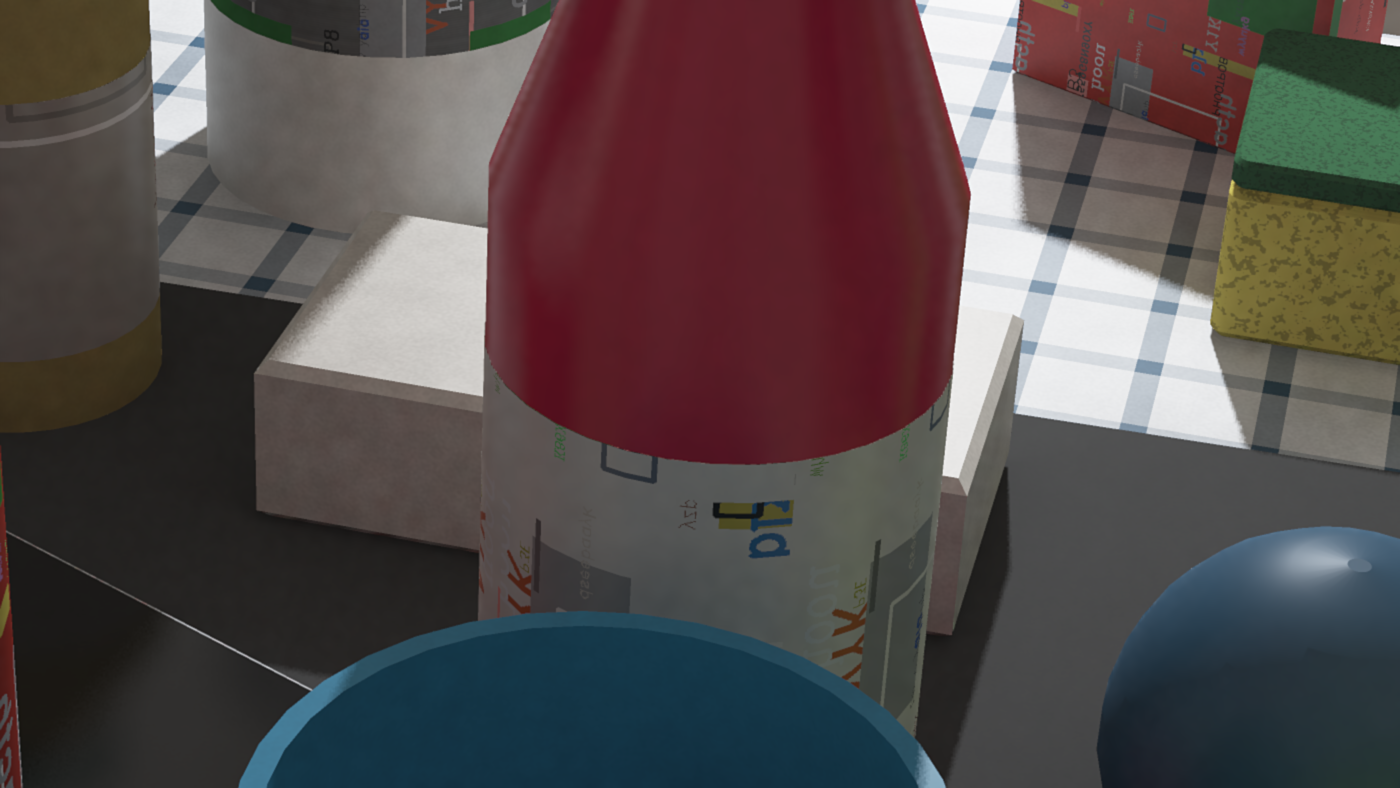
### Estimate the distance from the camera to the surface at (558, 35).
A: 22.6cm B: 40.4cm C: 7.0cm D: 12.6cm
B

### Estimate the distance from the camera to the surface at (118, 155).
A: 23.3cm B: 60.3cm C: 14.5cm D: 37.5cm
B

### Estimate the distance from the camera to the surface at (1101, 165).
A: 315.7cm B: 152.2cm C: 73.4cm
C

### Estimate the distance from the camera to the surface at (626, 618).
A: 11.6cm B: 73.9cm C: 21.5cm D: 39.8cm
D

### Estimate the distance from the camera to the surface at (969, 547).
A: 58.1cm B: 26.6cm
A

